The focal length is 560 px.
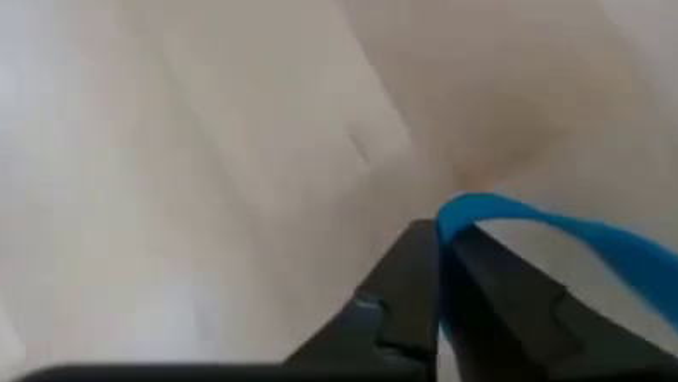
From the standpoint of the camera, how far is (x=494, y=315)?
70 millimetres

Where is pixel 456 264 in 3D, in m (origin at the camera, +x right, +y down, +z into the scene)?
(0.018, 0.011, 0.087)

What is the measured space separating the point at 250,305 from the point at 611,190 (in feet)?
0.310

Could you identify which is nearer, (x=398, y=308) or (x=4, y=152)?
(x=398, y=308)

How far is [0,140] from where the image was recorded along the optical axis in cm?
17.8

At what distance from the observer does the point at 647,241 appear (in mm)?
112

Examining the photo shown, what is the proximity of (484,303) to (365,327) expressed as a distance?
0.018m

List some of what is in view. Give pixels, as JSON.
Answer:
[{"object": "blue rubber band", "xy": [642, 277]}]

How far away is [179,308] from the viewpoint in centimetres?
16.3

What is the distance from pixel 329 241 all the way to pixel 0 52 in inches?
4.58

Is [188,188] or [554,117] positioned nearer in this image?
[554,117]

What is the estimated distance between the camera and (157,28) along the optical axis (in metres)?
0.149

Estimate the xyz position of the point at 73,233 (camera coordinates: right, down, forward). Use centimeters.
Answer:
(-7.8, 1.2, 17.3)

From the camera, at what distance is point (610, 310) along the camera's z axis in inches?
4.64

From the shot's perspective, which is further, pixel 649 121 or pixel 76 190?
pixel 76 190

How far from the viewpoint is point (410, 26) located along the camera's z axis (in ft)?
0.404

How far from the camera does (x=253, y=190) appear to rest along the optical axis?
146 mm

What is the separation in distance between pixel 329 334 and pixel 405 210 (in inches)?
2.72
